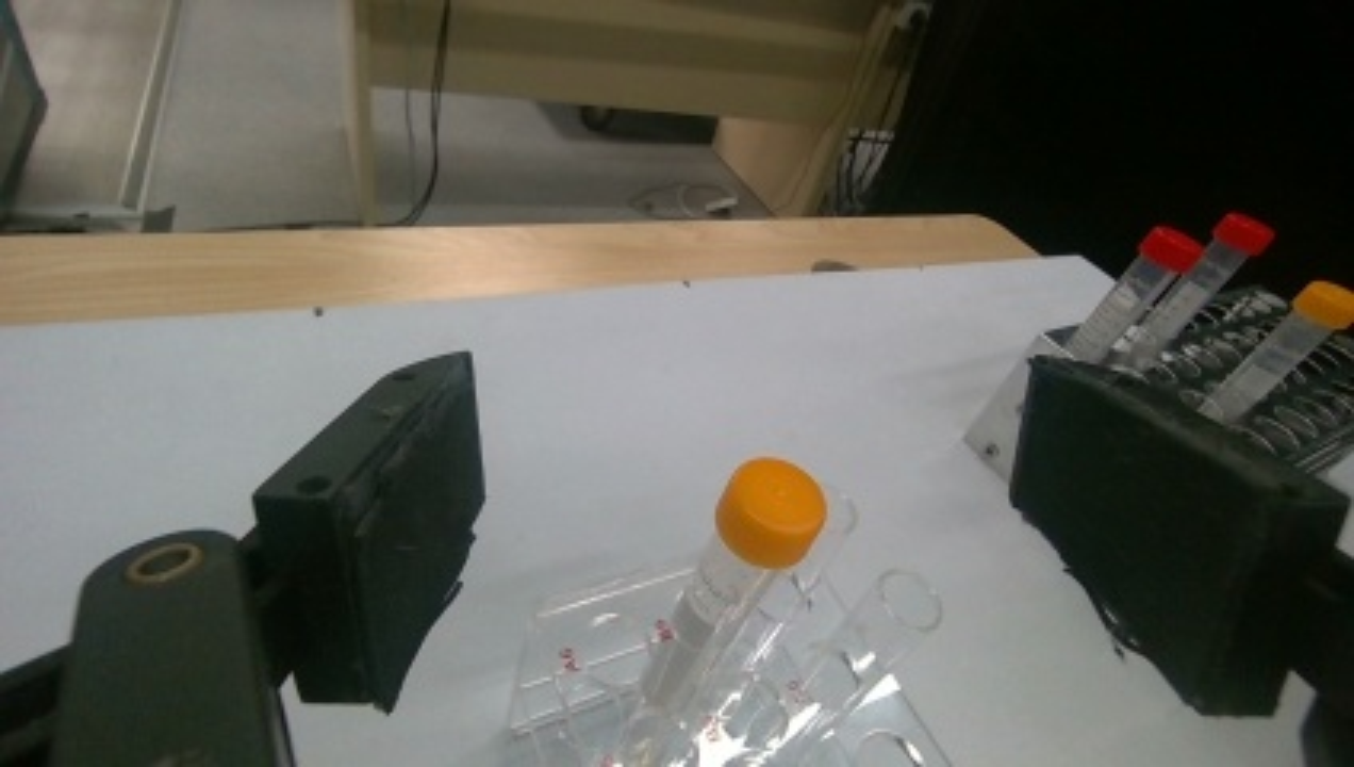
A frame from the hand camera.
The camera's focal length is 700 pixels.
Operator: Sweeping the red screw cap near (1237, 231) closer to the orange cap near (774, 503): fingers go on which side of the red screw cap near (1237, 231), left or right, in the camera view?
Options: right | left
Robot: right
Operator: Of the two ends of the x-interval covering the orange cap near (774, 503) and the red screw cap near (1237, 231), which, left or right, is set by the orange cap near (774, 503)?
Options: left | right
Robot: left
